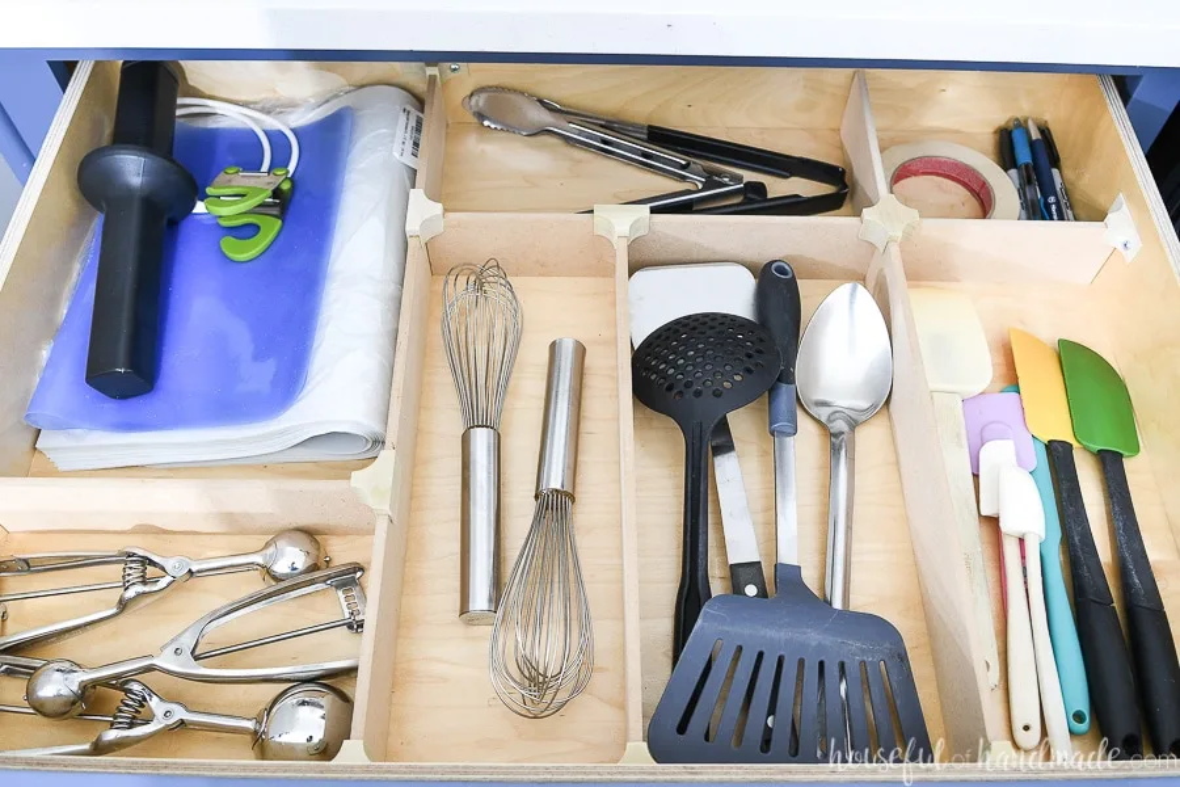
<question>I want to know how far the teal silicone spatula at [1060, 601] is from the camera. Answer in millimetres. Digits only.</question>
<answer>957</answer>
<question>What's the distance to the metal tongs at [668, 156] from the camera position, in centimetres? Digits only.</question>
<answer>116.5</answer>
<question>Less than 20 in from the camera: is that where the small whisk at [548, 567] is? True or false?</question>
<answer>false</answer>
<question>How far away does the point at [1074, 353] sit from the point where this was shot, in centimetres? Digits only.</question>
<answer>105.8</answer>
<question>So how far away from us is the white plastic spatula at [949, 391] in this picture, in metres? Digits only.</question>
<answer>1.038</answer>
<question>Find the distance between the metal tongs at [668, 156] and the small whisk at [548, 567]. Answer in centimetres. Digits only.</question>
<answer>36.3</answer>
